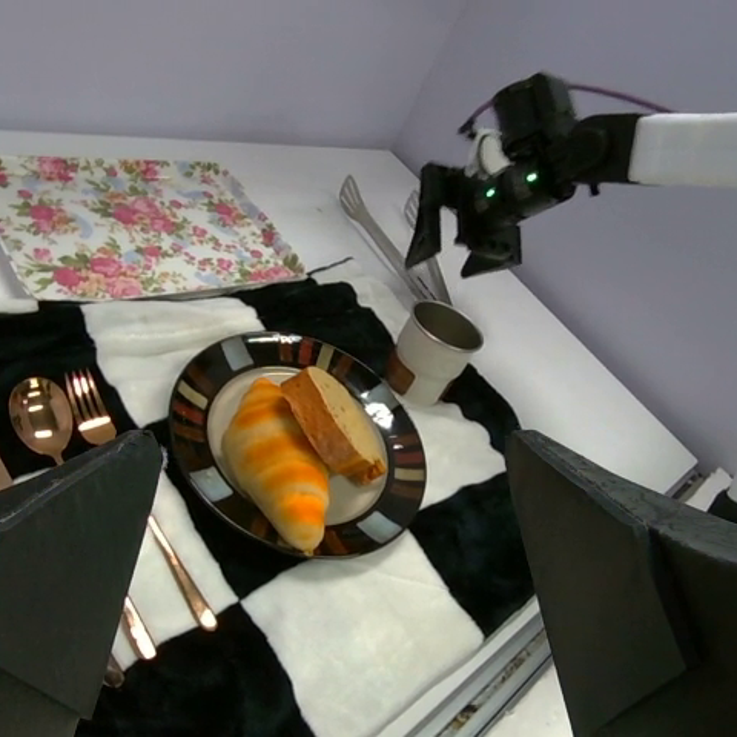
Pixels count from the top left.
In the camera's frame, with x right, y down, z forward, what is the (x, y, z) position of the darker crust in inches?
[-0.6, 1.3, 16.8]
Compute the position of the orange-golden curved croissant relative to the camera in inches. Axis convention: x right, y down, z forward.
[-2.2, 2.3, 16.8]
